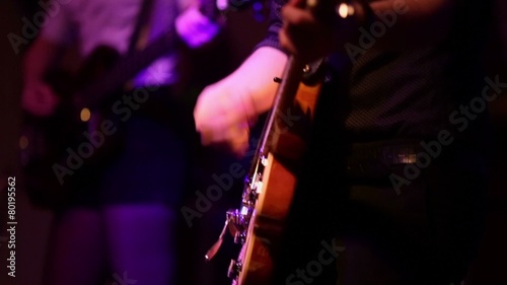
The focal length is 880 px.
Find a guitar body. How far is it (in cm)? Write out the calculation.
Pixel: (273, 183)
Opposite edges: (244, 284), (299, 65)
Apparent span = √((299 − 244)² + (284 − 65)²) = 226 px
Real span ≈ 30.0 cm
Distance from the camera = focal length × real span ÷ apparent span = 880 × 30.0 ÷ 226 = 116.8 cm
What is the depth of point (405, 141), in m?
1.122
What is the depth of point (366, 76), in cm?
115.4
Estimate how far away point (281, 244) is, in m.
1.164
